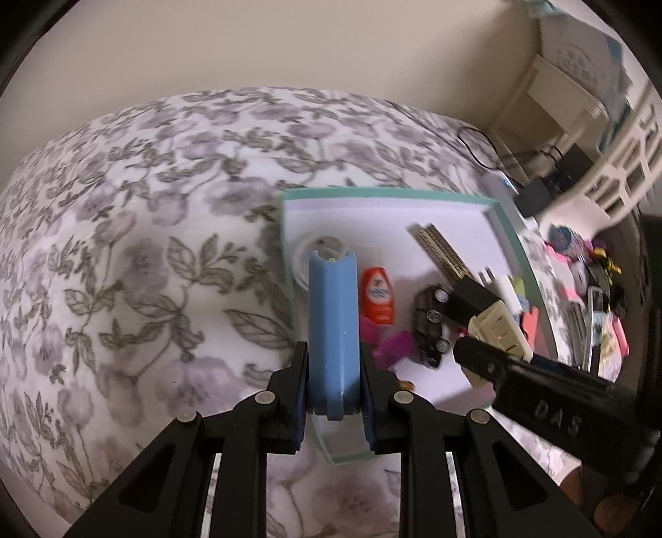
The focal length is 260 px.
> Find the distance between point (140, 379) and the camera. (in cm) Return JSON.
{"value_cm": 15.7}
> how far away is point (423, 360) from point (238, 284)
(in cm) Return JSON.
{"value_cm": 17.2}
> Which one's nearer, point (224, 269) or point (323, 285)? Return JSON.
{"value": "point (323, 285)"}
> what's the real distance point (209, 342) to point (389, 96)
(in cm) Return JSON.
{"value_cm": 55.4}
